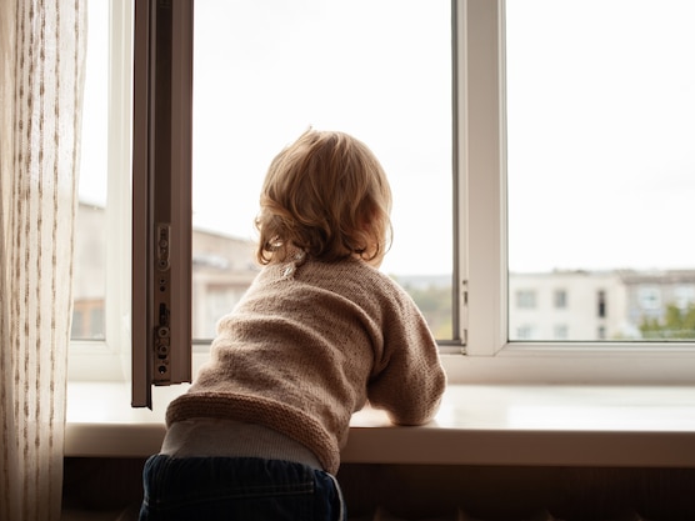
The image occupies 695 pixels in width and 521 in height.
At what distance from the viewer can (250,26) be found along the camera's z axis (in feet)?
4.94

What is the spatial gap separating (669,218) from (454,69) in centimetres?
53

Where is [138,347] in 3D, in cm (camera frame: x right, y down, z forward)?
(-29, 12, 100)

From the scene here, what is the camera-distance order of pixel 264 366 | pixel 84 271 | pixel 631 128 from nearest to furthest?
pixel 264 366 → pixel 84 271 → pixel 631 128

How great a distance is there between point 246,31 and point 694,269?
3.42 ft

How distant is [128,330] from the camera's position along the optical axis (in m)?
1.18

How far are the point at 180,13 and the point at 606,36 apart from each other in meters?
0.91

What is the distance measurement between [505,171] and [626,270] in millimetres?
322

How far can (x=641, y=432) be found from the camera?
3.41 ft

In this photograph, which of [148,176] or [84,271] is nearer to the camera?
[148,176]

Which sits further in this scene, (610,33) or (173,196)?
(610,33)

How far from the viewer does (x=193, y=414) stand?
3.11ft

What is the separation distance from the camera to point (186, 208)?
39.8 inches

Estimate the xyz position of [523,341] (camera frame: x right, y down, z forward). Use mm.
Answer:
(356, 165, 1454)

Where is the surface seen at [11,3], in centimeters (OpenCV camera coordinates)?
(-51, -39, 108)

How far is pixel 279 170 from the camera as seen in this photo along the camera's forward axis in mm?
1133

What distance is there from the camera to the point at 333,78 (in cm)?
149

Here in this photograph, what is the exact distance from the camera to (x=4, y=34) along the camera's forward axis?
108 cm

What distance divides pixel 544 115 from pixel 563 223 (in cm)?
22

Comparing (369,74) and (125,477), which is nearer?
(125,477)

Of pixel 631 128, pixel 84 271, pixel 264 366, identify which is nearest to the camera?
pixel 264 366

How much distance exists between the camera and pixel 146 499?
92 centimetres

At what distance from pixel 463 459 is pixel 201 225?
751 millimetres
